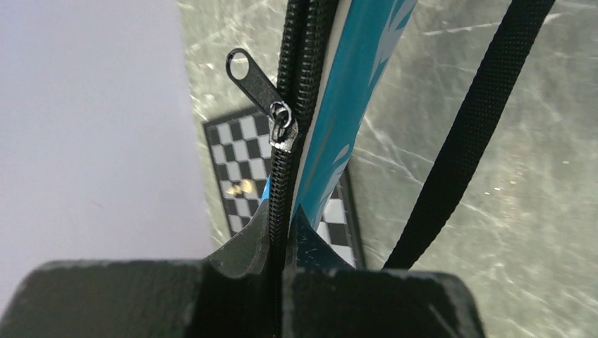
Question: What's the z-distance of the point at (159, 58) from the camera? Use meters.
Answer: 0.597 meters.

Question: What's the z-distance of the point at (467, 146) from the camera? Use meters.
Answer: 0.144 meters.

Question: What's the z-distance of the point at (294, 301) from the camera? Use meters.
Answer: 0.032 meters.

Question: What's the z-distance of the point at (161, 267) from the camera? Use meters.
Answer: 0.034 meters.

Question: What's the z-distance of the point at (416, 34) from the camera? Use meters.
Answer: 0.326 meters.

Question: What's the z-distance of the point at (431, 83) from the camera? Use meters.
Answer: 0.328 meters.

